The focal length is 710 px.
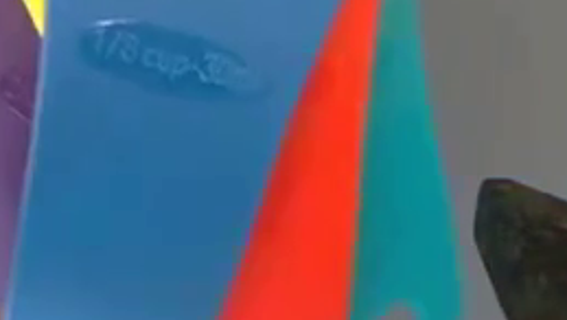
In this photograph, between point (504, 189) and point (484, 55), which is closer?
point (504, 189)

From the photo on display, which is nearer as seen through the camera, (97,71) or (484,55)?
(97,71)

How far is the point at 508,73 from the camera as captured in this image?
0.206m

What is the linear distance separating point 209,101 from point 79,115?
17 mm

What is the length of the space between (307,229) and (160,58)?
1.34 inches

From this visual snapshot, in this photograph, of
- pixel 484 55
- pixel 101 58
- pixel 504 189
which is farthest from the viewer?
pixel 484 55

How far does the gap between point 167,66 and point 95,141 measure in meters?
0.014

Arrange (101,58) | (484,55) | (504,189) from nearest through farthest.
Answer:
(101,58) < (504,189) < (484,55)

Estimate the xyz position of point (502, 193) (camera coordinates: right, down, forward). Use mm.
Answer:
(31, 5, 110)

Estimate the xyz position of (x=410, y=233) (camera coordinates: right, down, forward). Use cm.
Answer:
(1.9, 1.1, 12.0)

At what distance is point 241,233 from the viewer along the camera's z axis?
10.3 cm

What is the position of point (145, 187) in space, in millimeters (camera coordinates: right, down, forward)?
(-19, 4, 97)

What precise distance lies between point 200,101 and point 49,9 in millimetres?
23

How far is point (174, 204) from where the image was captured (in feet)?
0.325

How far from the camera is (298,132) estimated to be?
10.2cm

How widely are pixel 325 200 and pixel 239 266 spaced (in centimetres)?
1.6

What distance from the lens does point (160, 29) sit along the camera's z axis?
0.294ft

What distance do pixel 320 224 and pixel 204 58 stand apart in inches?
1.23

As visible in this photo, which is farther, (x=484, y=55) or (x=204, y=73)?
(x=484, y=55)

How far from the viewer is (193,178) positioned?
3.86 inches

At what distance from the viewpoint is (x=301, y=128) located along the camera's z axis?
0.101m

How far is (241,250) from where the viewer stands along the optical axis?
0.105 meters

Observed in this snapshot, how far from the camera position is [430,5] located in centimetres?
19.8
